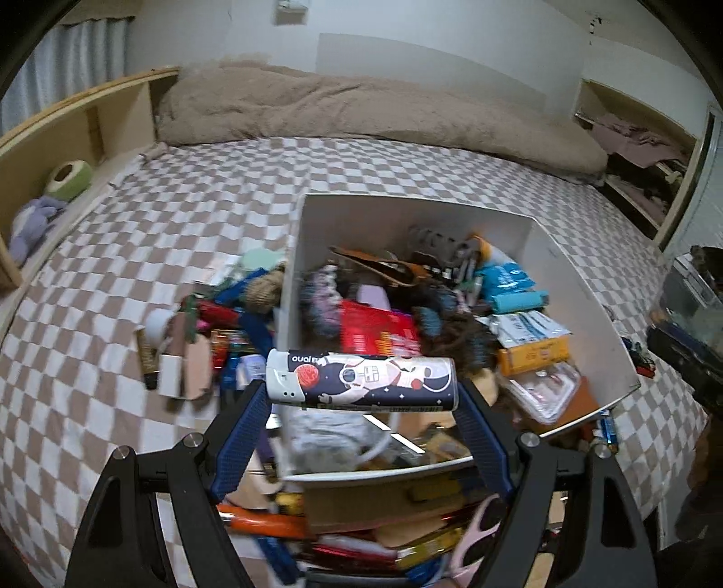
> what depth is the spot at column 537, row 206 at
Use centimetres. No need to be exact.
62 cm
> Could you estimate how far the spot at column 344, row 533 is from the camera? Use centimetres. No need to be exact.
16 cm
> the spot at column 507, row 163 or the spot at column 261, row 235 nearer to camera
The spot at column 261, row 235
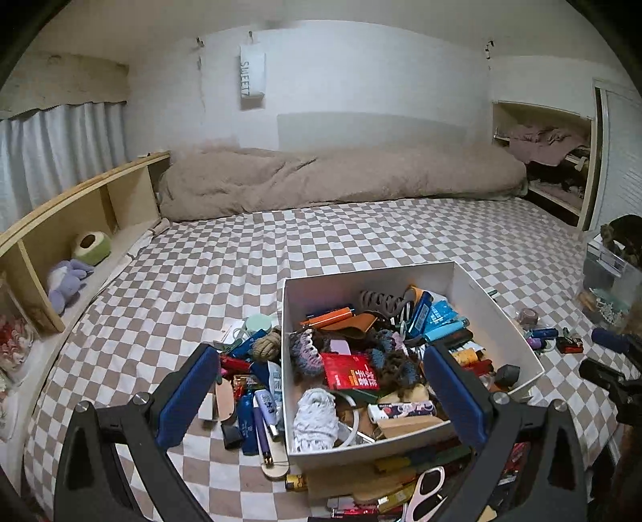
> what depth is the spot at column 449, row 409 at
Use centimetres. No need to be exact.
8 cm
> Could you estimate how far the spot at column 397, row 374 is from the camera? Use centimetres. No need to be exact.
26 cm
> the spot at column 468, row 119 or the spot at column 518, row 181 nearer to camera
The spot at column 518, row 181
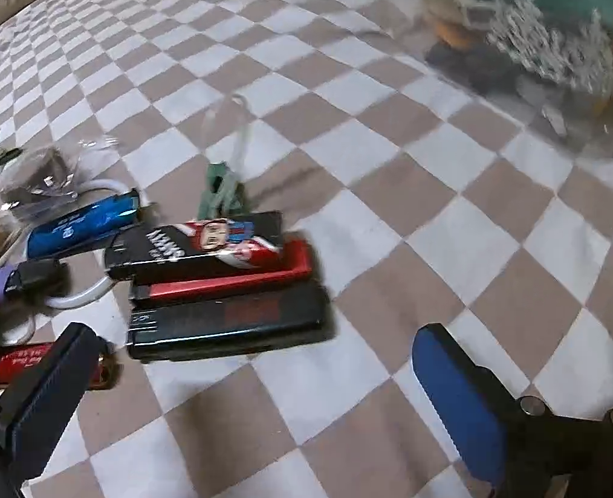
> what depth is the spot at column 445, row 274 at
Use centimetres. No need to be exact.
14 cm
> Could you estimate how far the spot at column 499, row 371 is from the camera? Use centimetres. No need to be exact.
11 cm
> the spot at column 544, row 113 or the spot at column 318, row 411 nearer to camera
The spot at column 318, row 411
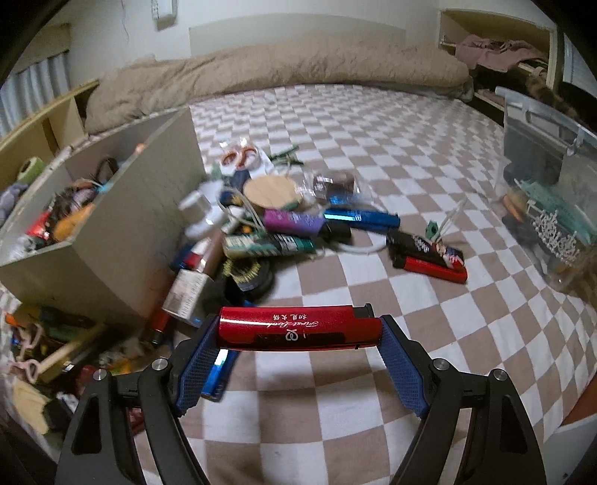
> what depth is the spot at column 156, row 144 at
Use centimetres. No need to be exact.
17 cm
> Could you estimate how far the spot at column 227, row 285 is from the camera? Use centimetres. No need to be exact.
15 cm
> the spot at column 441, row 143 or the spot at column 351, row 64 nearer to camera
The spot at column 441, row 143
